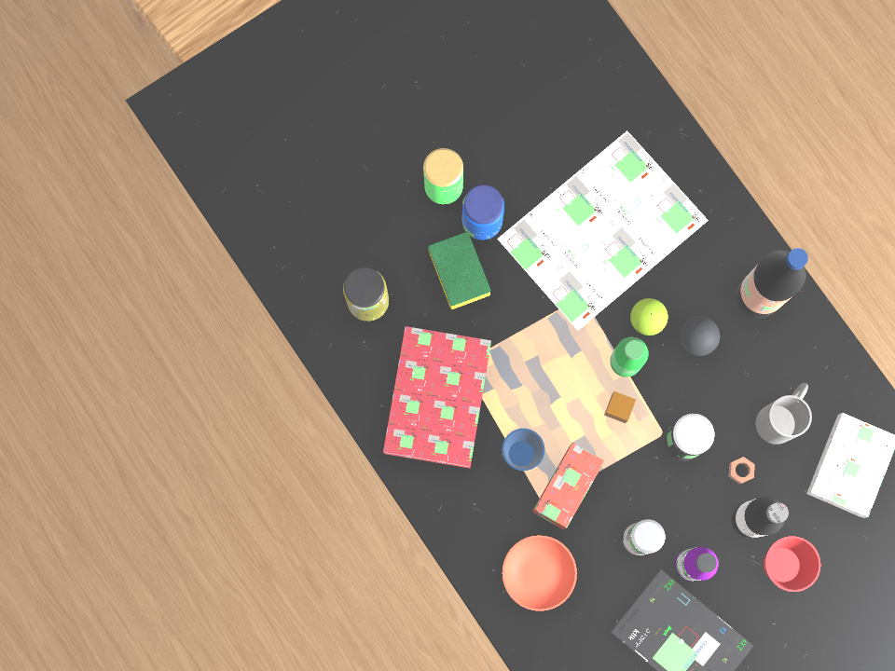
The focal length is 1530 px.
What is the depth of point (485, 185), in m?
2.514
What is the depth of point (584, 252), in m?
2.616
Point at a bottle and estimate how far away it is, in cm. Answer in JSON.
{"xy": [628, 357], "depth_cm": 246.4}
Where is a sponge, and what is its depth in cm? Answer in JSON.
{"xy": [459, 270], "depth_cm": 257.6}
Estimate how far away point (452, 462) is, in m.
2.522
